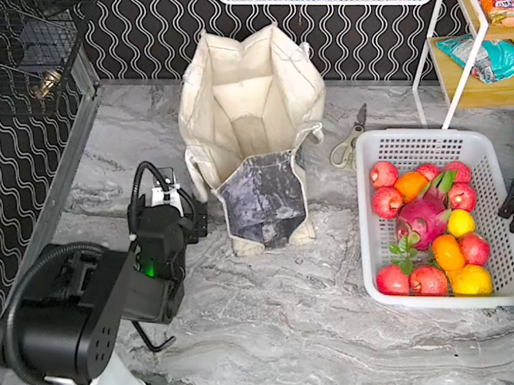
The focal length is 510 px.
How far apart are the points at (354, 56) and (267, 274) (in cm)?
55.4
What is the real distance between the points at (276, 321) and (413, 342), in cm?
23.4
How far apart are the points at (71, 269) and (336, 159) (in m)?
0.62
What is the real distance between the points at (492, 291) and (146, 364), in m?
0.59
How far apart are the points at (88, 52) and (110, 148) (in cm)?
25.2
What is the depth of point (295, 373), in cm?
82.5
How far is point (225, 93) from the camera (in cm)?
108.2
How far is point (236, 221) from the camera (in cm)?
87.4
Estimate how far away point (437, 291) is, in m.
0.86
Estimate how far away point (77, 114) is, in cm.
123.3
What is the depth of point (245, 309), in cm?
89.0
